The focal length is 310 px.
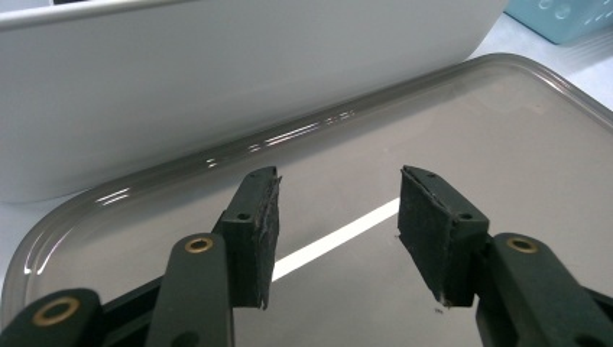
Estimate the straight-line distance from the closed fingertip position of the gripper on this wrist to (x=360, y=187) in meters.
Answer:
0.041

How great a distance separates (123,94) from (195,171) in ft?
0.162

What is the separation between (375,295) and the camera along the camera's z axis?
12.3cm

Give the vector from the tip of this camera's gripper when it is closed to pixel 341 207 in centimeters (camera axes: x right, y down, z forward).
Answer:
(0.6, 0.8, 3.0)

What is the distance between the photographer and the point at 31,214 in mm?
124

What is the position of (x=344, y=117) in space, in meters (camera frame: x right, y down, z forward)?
(0.021, -0.031, 0.176)

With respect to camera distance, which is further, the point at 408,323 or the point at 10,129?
the point at 408,323

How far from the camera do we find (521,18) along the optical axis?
0.261 metres

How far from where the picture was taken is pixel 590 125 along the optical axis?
0.644 feet

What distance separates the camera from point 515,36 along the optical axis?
0.825ft

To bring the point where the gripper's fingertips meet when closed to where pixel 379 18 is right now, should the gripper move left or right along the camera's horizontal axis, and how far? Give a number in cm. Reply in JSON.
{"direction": "right", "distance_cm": 2.2}

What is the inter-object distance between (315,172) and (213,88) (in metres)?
0.061

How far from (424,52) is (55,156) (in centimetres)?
18.2

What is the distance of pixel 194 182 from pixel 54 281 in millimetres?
61

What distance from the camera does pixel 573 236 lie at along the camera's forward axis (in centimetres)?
14.9

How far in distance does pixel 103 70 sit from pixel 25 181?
5.8 cm

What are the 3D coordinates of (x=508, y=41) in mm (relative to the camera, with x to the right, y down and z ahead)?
(159, -105, 247)

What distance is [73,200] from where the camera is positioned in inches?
4.98

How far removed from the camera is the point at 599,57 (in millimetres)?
247

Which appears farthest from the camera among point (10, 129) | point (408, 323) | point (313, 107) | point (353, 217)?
point (313, 107)

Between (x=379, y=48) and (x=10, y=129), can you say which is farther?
(x=379, y=48)

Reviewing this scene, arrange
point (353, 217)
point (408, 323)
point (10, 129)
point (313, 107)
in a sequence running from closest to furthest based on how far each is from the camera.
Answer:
point (10, 129)
point (408, 323)
point (353, 217)
point (313, 107)

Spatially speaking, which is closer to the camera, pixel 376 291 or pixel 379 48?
pixel 376 291

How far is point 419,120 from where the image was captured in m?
0.182

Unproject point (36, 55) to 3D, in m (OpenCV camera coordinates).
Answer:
(-0.071, -0.031, 0.082)

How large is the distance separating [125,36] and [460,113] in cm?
17.6

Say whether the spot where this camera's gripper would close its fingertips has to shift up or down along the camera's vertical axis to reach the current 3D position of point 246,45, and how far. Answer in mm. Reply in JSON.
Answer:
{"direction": "up", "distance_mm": 54}
